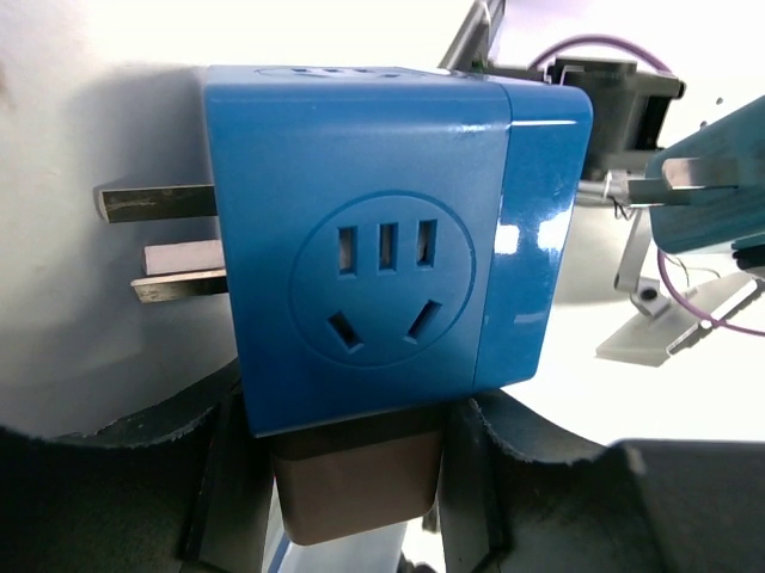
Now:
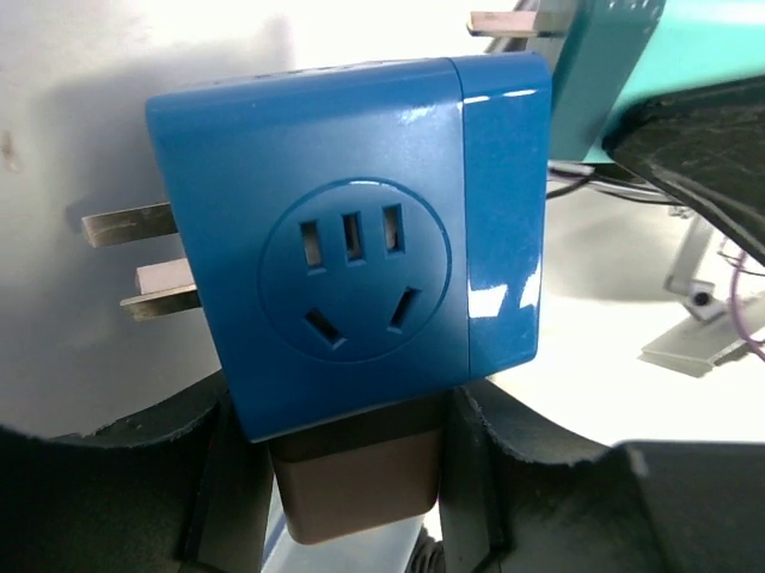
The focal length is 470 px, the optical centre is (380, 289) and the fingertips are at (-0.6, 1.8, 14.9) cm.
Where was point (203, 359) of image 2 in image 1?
[209, 358]
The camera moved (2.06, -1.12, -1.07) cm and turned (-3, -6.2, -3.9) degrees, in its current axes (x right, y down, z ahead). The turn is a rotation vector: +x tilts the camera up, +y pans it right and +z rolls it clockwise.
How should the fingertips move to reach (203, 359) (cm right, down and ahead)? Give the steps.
In image 1: (209, 358)
Lens distortion: small
Corrected for the turn = (209, 358) rotated by (3, 6.2, 3.9) degrees = (262, 322)
Disparity in x = 262 - 203 = 59 px
Pixels from centre = 262 - 380 = -118 px
Depth = (focal length * move right - pixels from centre * move ahead) / disparity = (470 * 2.06 - (-118) * (-1.07)) / 59 = (968.2 - 126.26) / 59 = 841.94 / 59 = 14.3 cm
Right of the camera = (x - centre x) * depth / focal length = (203 - 380) * 14.3 / 470 = -5.4 cm
Down from the camera = (y - centre y) * depth / focal length = (359 - 289) * 14.3 / 470 = 2.1 cm
From the fingertips = (right, down, depth) - fingertips = (-5.4, 2.1, 14.3) - (-0.6, 1.8, 14.9) = (-4.8, 0.3, -0.6) cm
If I closed now, would that point be between the fingertips? maybe
